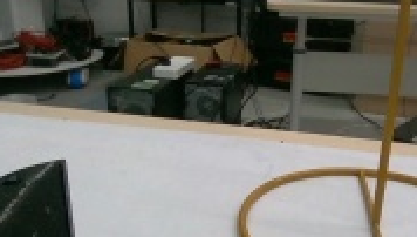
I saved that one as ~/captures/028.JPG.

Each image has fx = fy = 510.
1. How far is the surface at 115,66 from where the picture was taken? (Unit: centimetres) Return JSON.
{"estimate_cm": 335}
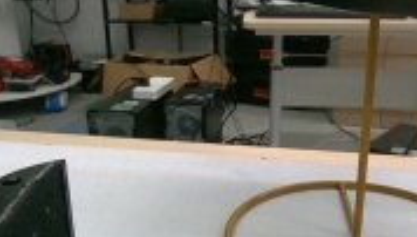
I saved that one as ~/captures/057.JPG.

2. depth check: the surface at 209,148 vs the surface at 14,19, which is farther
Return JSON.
{"estimate": "surface at 14,19"}
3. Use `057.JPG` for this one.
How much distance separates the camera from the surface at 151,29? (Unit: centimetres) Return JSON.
{"estimate_cm": 339}
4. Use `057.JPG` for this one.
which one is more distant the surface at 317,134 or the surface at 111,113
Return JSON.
{"estimate": "surface at 317,134"}
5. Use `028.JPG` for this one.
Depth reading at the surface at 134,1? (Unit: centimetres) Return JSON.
{"estimate_cm": 331}
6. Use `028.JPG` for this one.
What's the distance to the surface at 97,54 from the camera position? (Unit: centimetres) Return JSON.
{"estimate_cm": 314}
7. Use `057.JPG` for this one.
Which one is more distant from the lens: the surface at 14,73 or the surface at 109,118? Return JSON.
{"estimate": "surface at 14,73"}
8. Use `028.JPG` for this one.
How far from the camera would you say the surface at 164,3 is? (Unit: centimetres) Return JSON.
{"estimate_cm": 337}
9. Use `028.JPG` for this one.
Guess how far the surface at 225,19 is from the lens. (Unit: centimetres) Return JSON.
{"estimate_cm": 324}
